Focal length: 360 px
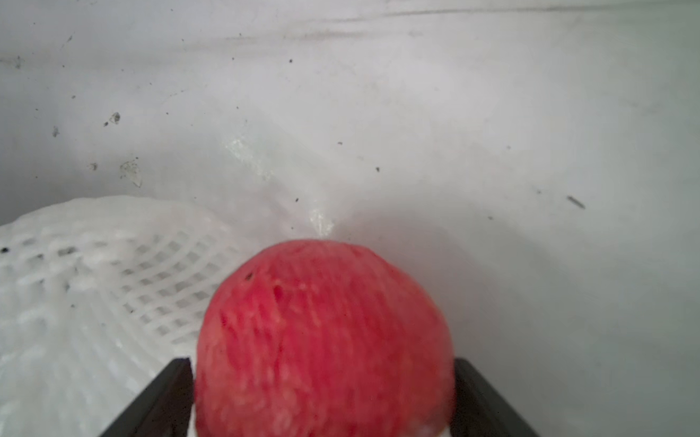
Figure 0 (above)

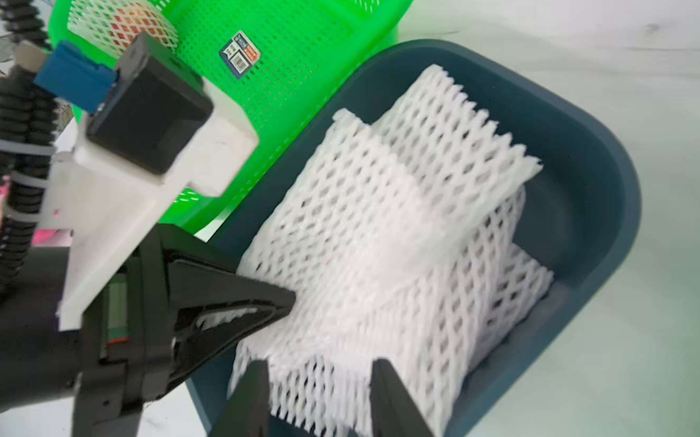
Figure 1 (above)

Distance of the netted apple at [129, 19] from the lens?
34.5 cm
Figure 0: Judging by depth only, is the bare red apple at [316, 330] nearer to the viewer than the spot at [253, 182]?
Yes
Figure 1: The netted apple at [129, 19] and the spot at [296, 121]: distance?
28.8 cm
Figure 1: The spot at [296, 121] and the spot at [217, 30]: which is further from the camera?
The spot at [217, 30]
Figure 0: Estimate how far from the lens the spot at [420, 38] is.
10.7 cm
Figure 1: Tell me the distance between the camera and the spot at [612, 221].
16.8 cm
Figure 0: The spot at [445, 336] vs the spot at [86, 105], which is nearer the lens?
The spot at [445, 336]
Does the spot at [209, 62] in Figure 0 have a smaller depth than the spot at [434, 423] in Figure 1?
Yes
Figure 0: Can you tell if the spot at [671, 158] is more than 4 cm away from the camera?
Yes
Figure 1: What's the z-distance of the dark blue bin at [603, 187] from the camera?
17.9 cm
